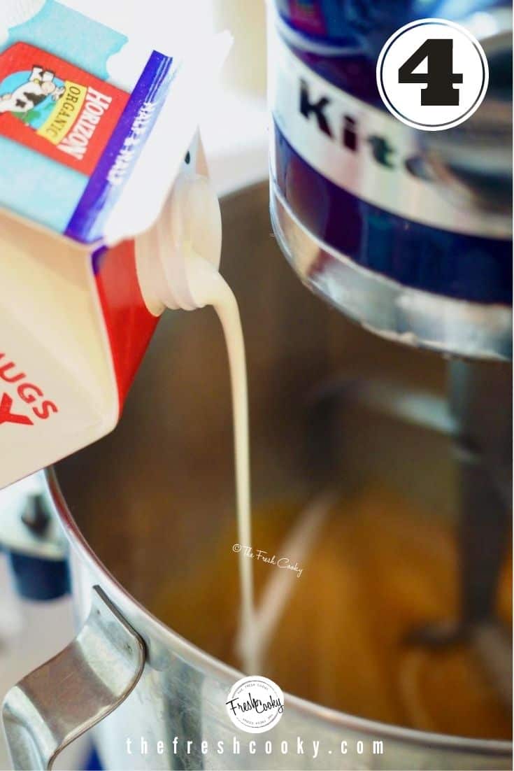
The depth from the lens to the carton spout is 355 mm.
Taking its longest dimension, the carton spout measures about 33 mm.
